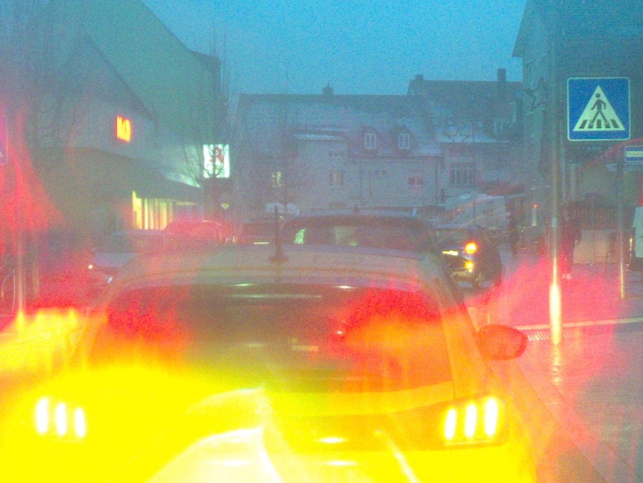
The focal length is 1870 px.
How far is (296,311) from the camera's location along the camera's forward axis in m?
5.77

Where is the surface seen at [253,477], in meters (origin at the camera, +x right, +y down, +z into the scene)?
(-0.20, 0.67, 5.35)

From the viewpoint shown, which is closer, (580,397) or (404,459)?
(404,459)

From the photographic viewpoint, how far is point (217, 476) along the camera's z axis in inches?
210

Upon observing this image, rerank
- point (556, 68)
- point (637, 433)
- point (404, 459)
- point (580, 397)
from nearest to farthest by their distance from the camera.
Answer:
1. point (404, 459)
2. point (637, 433)
3. point (580, 397)
4. point (556, 68)

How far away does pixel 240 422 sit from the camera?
17.7 ft

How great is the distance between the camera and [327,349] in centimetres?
548

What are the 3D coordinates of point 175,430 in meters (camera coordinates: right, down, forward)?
(-0.42, 0.54, 5.40)

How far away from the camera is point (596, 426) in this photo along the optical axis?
13942mm

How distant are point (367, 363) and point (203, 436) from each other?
0.52 metres

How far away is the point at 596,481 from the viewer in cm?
1101

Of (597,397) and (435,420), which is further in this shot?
(597,397)

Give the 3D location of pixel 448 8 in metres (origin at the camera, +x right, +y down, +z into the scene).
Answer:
(1.51, -2.76, 22.20)

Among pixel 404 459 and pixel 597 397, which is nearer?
pixel 404 459

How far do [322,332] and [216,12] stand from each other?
23.4 m

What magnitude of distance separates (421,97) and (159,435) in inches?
678

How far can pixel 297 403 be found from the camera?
5409 mm

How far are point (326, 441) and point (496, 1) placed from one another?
17320 mm

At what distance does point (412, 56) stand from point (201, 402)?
17098mm

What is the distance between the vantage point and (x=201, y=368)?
17.8 feet

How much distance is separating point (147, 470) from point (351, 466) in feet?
1.93

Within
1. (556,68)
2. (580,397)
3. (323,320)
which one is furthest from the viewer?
(556,68)

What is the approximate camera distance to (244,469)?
534 centimetres
